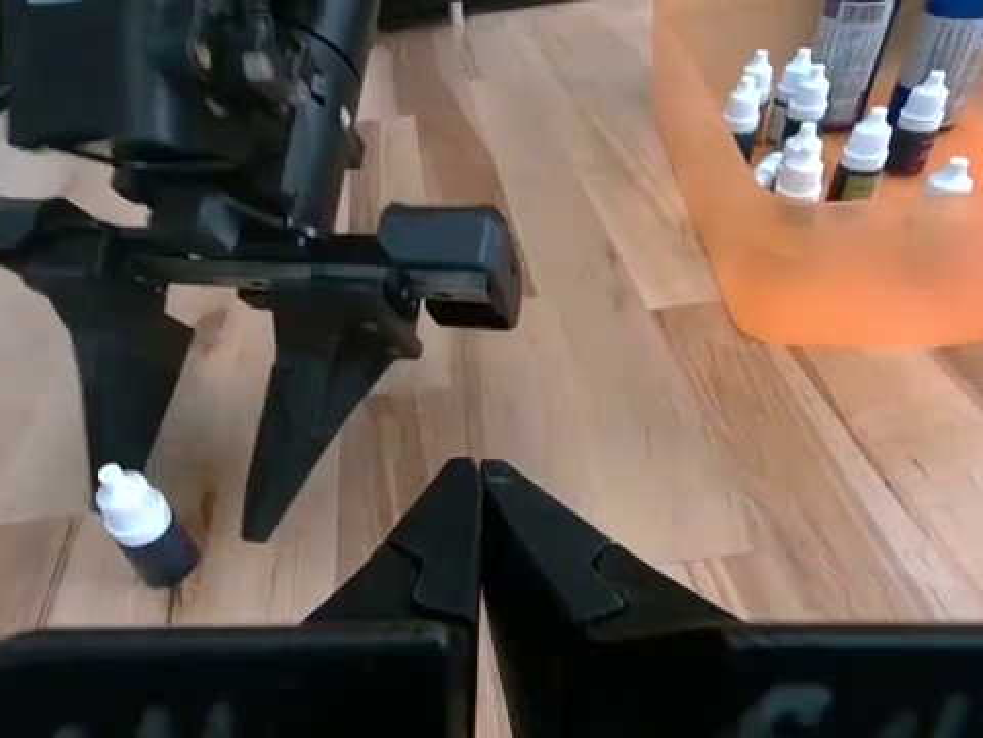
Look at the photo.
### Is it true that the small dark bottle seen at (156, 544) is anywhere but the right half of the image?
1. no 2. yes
2.

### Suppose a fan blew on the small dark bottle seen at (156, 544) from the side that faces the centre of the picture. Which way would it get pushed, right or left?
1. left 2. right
1.

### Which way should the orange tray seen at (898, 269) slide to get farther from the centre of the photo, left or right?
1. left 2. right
2.

